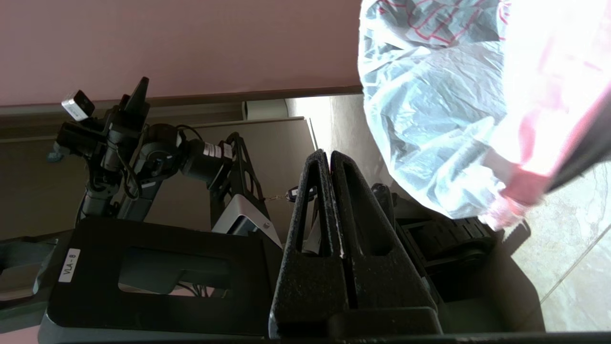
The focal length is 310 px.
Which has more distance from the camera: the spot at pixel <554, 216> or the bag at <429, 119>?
spot at pixel <554, 216>
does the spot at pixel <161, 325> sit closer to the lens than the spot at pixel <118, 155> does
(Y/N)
Y.
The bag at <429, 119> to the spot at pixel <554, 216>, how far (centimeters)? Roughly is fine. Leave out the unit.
29
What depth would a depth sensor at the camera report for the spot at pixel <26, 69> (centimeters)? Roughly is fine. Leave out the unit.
59
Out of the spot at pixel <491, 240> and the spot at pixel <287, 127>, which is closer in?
spot at pixel <491, 240>
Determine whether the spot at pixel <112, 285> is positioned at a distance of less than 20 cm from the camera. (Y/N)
N.
